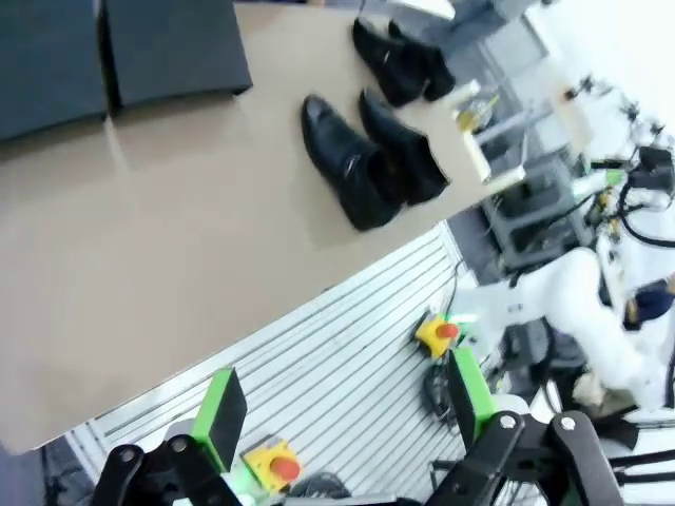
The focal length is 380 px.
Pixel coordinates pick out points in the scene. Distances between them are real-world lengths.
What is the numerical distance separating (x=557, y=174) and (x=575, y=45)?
1657mm

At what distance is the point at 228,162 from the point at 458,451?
90.4cm

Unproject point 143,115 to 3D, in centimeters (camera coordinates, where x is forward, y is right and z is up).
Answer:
(48.7, -28.8, 21.3)

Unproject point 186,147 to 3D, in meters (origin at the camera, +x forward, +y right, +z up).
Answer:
(0.522, -0.227, 0.168)

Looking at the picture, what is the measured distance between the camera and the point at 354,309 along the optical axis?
0.819 meters

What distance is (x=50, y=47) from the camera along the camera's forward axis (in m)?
0.328

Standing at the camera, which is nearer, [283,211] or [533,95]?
[283,211]

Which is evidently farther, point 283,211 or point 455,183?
point 455,183

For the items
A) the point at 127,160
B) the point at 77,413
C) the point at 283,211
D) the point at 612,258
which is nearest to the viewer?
the point at 77,413

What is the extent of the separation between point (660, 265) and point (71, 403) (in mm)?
3501

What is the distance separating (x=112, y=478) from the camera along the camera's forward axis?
8.1 cm

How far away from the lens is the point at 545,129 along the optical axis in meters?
3.240

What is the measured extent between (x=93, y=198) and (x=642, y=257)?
3.354 metres

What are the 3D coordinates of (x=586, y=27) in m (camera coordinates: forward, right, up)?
(2.541, 2.312, 2.161)

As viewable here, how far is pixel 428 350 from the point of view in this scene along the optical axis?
3.047 ft

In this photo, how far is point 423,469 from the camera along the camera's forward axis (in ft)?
2.725

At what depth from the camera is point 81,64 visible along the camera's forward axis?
0.363m

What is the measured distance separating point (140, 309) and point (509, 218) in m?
2.751

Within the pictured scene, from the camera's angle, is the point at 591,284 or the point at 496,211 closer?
the point at 591,284

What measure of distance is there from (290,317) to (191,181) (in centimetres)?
32.5

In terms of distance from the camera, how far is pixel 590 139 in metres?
2.324

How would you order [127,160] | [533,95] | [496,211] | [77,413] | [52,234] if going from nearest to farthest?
[77,413], [52,234], [127,160], [496,211], [533,95]

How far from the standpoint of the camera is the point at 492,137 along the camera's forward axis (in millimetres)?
2593
